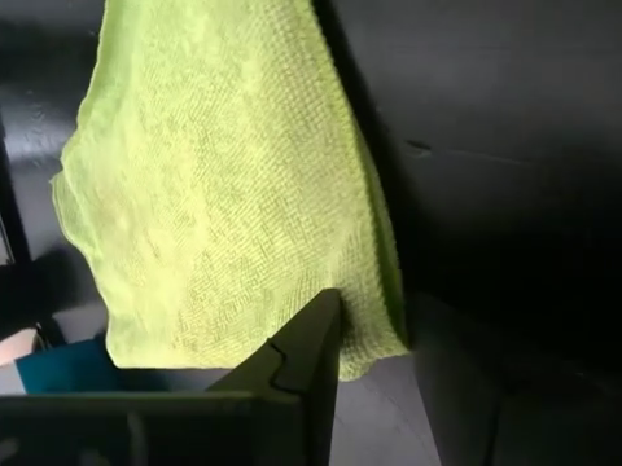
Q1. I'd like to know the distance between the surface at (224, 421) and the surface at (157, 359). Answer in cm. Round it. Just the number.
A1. 21

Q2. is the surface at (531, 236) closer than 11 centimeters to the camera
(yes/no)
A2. yes

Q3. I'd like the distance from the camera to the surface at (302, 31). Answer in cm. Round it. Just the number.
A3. 10

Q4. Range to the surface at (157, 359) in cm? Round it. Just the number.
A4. 22

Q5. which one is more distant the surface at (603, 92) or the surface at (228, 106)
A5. surface at (228, 106)

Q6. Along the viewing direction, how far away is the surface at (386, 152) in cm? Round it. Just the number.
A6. 10

